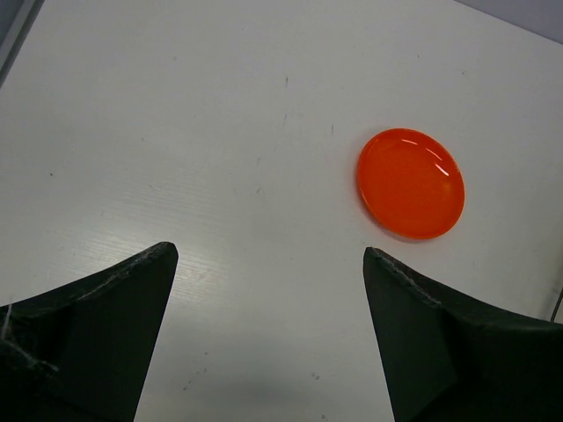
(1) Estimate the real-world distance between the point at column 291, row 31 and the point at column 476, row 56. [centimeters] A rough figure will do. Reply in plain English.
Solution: The 3D distance between the point at column 291, row 31 and the point at column 476, row 56 comes to 31 cm.
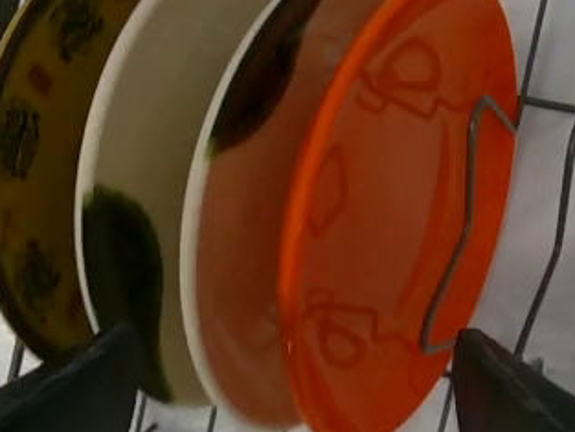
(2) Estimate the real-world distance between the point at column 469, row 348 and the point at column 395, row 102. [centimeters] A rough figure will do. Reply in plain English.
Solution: The 3D distance between the point at column 469, row 348 and the point at column 395, row 102 comes to 9 cm.
